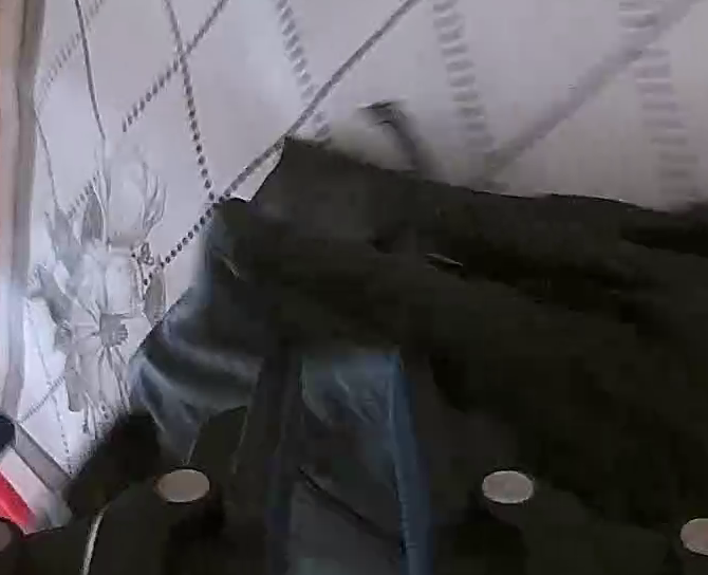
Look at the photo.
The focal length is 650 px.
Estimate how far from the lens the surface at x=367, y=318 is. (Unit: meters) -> roughly 0.119 m
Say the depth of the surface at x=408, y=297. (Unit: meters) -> roughly 0.116 m
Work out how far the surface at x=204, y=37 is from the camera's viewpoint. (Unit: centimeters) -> roughly 15.3 cm
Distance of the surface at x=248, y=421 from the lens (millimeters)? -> roughly 93 mm
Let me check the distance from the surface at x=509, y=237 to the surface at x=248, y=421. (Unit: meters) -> roughly 0.055 m
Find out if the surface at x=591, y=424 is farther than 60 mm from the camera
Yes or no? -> yes
